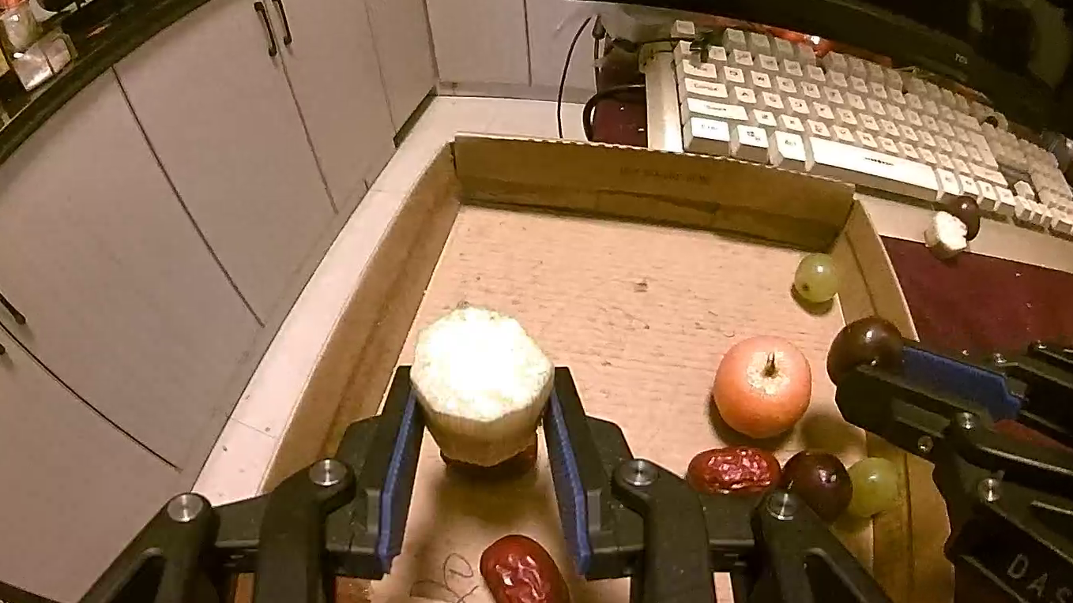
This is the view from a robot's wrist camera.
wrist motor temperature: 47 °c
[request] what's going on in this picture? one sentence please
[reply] a black gripper is holding a pale chunk of food over a shallow cardboard box with some fruit in it, and there's a keyboard nearby.
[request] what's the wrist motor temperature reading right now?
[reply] 47 °c
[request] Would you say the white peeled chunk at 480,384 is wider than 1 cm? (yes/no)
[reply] Yes.
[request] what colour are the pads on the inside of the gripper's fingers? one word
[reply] blue
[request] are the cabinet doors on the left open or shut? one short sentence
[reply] the cabinet doors are shut.
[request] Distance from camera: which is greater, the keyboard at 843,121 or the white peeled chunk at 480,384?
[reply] The keyboard.
